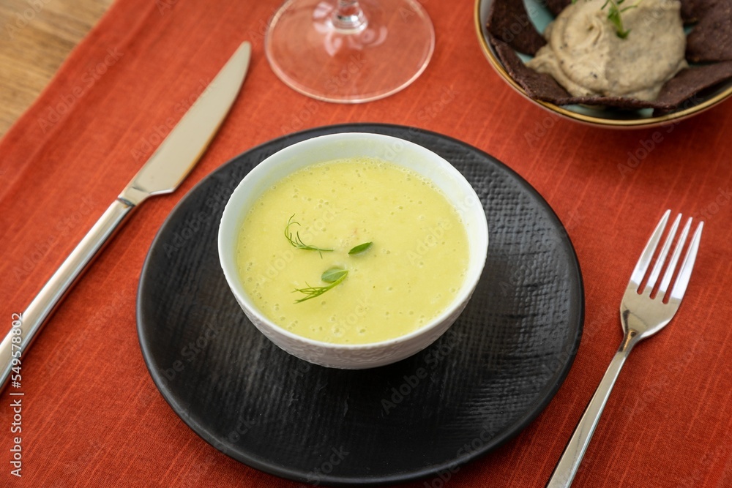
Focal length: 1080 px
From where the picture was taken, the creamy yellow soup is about 473 millimetres away.
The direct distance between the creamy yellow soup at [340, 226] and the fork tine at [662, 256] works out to 159 millimetres.
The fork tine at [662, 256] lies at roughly 516 millimetres from the camera.
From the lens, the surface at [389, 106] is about 598 millimetres away.
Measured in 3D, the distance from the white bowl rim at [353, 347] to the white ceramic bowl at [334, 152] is 107 millimetres.
